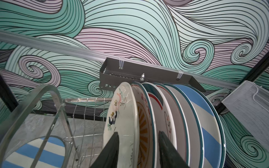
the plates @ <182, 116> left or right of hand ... right
